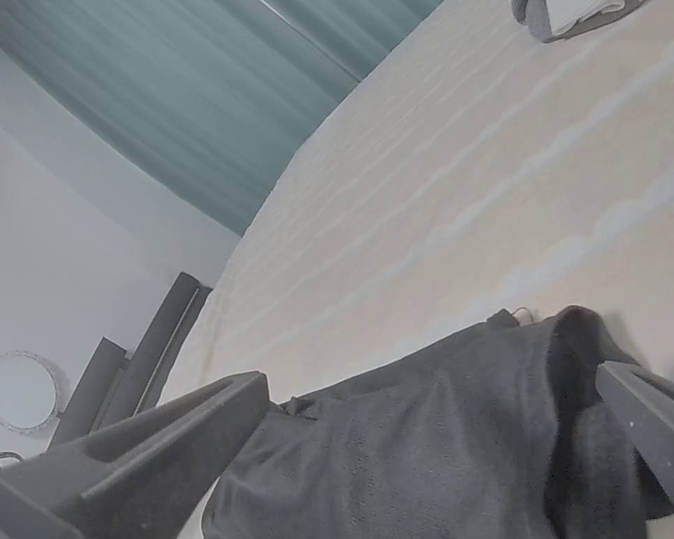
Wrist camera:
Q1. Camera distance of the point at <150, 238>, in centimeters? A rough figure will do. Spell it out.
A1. two hundred forty-six centimetres

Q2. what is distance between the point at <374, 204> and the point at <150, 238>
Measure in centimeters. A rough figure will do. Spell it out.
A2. two hundred forty-six centimetres

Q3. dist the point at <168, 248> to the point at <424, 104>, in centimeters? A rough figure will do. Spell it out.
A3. two hundred forty-five centimetres

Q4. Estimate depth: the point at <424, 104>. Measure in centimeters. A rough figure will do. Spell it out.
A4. forty-five centimetres

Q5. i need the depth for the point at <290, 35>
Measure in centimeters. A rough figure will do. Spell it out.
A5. one hundred forty-eight centimetres

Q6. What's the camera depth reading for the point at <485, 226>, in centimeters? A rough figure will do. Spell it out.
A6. twenty-one centimetres

